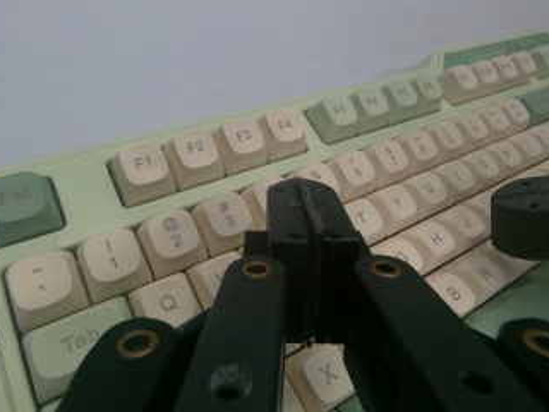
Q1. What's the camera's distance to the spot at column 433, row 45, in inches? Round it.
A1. About 11 inches.

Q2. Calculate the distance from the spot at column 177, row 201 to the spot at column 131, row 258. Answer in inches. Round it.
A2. About 1 inch.

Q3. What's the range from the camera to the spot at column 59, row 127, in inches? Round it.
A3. About 7 inches.

